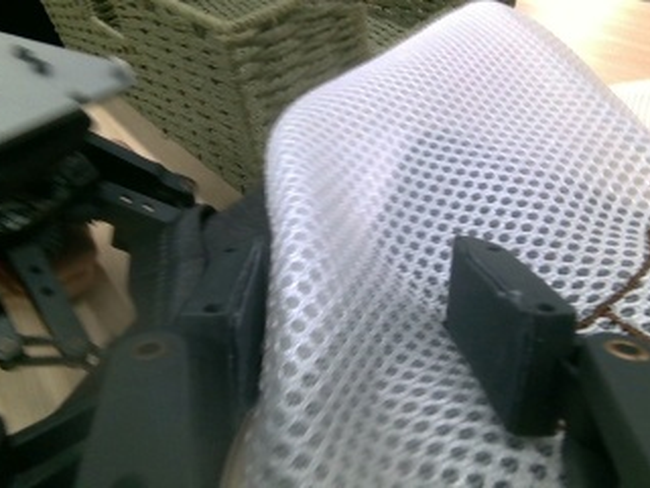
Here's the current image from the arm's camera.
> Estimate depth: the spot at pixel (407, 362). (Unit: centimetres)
I'd say 10.1cm.
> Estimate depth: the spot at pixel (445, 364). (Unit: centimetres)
I'd say 9.9cm.
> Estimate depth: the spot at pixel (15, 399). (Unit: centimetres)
I'd say 22.2cm.
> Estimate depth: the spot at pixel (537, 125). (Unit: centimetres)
I'd say 18.5cm.
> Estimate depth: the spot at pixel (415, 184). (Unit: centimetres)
I'd say 16.7cm.
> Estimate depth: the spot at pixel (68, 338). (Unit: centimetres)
I'd say 15.6cm.
